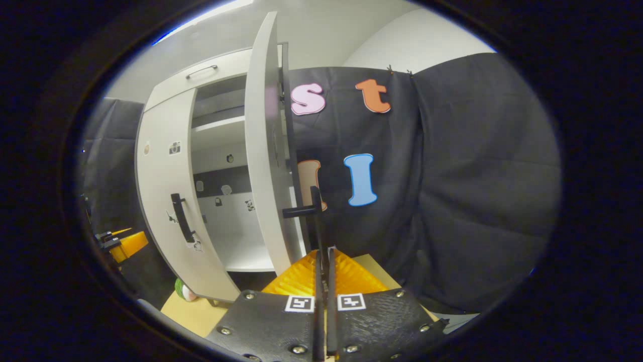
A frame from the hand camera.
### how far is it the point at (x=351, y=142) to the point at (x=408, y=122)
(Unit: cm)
16.1 cm.

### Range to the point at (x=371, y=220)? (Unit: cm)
37.3 cm.

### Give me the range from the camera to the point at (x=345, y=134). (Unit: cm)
33.7 cm.

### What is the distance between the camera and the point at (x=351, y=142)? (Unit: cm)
34.0 cm.

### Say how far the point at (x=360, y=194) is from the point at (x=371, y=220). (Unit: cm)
8.1 cm.

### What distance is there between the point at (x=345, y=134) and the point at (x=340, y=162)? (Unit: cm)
7.1 cm.

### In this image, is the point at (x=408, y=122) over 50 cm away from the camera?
No.

